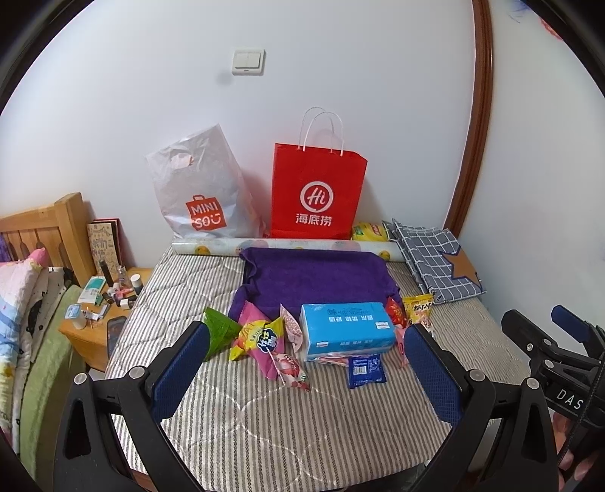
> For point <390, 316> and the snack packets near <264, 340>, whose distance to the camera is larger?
point <390, 316>
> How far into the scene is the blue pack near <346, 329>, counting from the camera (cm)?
35.4 cm
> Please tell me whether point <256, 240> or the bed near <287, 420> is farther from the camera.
point <256, 240>
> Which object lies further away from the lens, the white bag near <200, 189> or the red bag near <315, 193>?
the red bag
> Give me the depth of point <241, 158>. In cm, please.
61.3 cm
